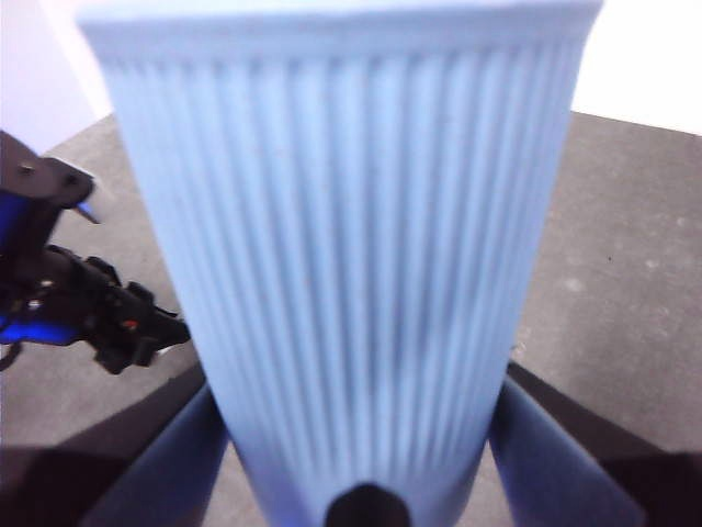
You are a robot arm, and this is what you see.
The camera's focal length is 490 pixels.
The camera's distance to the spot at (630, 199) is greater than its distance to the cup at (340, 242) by five hundred thirty-six millimetres.
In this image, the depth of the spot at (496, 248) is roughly sixty-six millimetres.
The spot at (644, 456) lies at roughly seventy-six millimetres from the camera.
